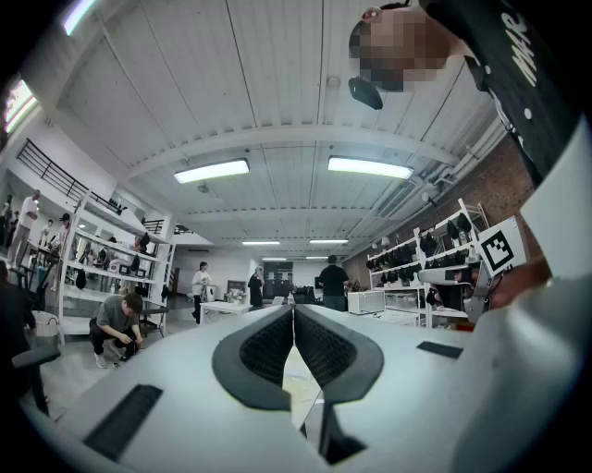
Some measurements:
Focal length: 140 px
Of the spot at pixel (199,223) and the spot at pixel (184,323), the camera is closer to the spot at pixel (184,323).
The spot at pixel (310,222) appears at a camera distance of 3.89 metres.
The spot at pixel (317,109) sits 1.20 metres from the camera.
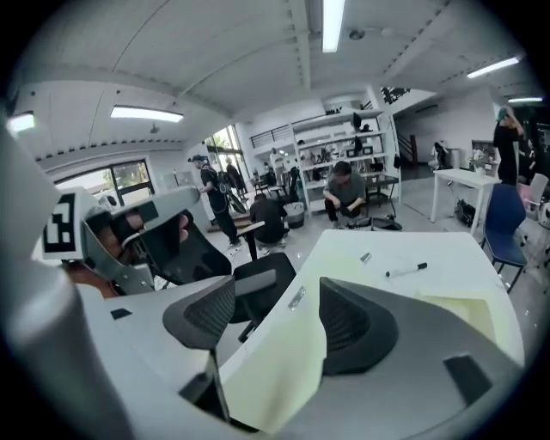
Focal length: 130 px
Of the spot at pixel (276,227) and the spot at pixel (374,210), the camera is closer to the spot at pixel (276,227).
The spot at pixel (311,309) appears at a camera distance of 0.29 metres.
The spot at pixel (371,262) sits 0.36 metres from the camera.
